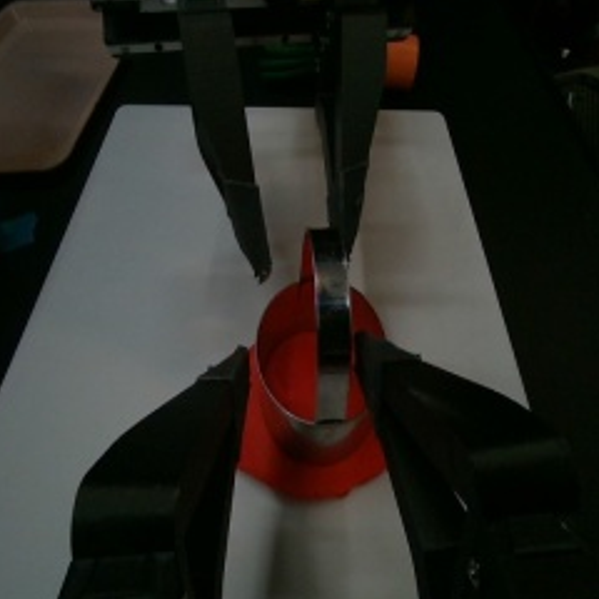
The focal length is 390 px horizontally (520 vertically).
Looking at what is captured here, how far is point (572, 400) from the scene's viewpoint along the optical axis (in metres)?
0.207

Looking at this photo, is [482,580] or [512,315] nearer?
[482,580]

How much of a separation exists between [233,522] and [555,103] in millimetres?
371

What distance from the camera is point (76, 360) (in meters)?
0.217

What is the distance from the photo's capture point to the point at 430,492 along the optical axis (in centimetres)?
11.0

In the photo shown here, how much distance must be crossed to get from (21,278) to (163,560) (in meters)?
0.236

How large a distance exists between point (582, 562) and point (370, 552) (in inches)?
4.48

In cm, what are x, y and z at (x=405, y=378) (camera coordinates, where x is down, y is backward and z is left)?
(1.6, -10.5, -2.9)

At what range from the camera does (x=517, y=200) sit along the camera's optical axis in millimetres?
284

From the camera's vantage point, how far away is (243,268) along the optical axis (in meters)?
0.249

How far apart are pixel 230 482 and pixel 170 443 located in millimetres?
37

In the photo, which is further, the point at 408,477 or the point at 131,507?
the point at 408,477

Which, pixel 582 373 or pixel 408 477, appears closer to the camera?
pixel 408 477

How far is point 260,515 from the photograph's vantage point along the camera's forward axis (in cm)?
17.6

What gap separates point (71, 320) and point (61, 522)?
0.292 feet

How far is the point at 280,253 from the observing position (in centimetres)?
25.4

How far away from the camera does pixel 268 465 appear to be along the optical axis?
0.177 metres

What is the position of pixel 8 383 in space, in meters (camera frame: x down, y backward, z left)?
(0.034, -0.208, 0.158)

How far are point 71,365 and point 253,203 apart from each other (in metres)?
0.132

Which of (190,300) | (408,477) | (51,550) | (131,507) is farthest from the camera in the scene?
(190,300)

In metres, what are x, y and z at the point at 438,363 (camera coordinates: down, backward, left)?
(0.027, -0.220, -0.078)

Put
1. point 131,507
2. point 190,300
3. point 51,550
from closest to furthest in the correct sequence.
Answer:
point 131,507 < point 51,550 < point 190,300

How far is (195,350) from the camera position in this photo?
0.220 metres
